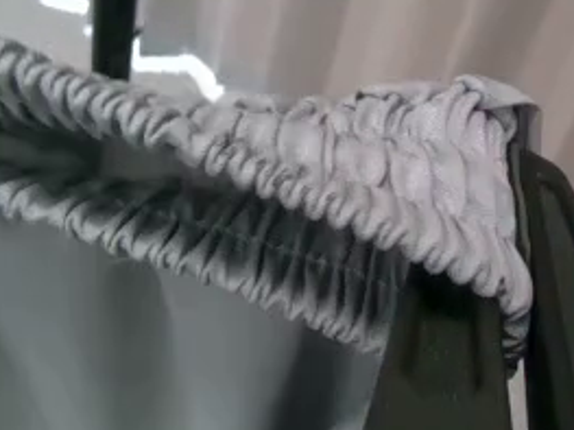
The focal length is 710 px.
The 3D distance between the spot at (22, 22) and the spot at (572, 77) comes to 133 centimetres.
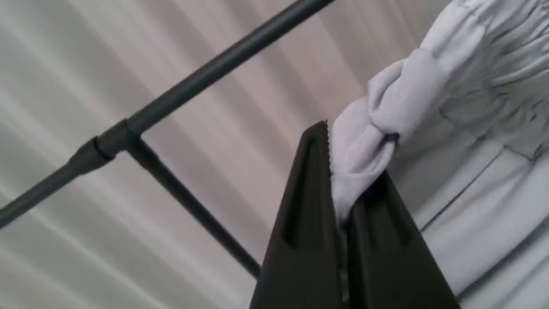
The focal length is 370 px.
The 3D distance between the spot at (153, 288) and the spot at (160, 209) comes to 33 centimetres.
